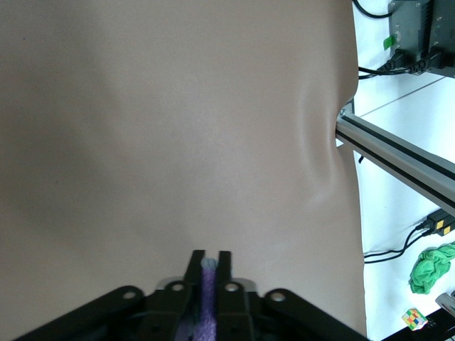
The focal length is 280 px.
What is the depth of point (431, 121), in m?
0.591
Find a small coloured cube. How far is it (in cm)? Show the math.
Location: (414, 320)
Endpoints: (407, 326), (420, 313)
Apparent size = √((420 - 407)² + (326 - 313)²) = 18 px
Physical size ≈ 6.2 cm
Depth = focal length × physical size / apparent size = 280 × 6.2 / 18 = 96.4 cm
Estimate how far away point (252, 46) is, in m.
0.395
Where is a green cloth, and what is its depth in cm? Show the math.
Location: (431, 270)
Endpoints: (418, 294), (443, 243)
Apparent size = √((443 - 418)² + (294 - 243)²) = 57 px
Physical size ≈ 17.5 cm
Depth = focal length × physical size / apparent size = 280 × 17.5 / 57 = 86.0 cm
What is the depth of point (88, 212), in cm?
44.7
